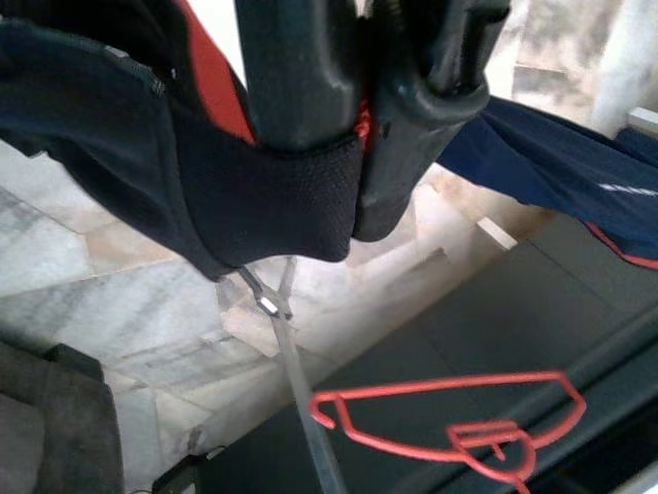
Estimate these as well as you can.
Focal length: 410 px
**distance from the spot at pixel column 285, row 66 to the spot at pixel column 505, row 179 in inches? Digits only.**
15.0

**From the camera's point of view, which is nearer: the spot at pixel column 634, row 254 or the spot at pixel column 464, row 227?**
spot at pixel column 634, row 254

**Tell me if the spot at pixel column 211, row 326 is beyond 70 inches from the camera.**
no

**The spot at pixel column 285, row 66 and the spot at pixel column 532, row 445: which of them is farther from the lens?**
spot at pixel column 532, row 445

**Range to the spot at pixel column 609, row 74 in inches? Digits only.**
47.0

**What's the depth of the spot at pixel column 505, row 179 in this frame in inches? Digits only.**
16.2

